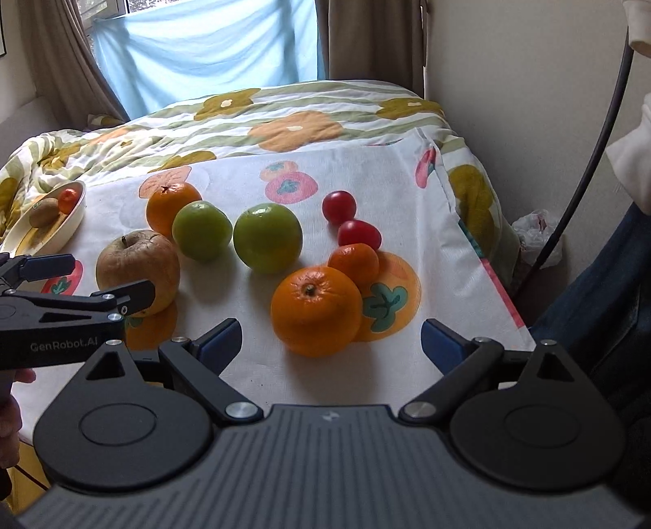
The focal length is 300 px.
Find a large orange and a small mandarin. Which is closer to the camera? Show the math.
Large orange: at (315, 309), depth ~ 16.8 cm
Small mandarin: at (353, 263), depth ~ 20.8 cm
Compare the depths: 16.8 < 20.8
Closer: large orange
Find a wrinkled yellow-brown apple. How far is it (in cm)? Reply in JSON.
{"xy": [138, 267], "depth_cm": 18.0}
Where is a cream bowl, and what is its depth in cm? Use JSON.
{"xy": [71, 228], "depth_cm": 28.5}
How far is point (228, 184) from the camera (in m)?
0.34
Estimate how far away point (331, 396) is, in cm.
16.8
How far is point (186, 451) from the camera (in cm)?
4.1
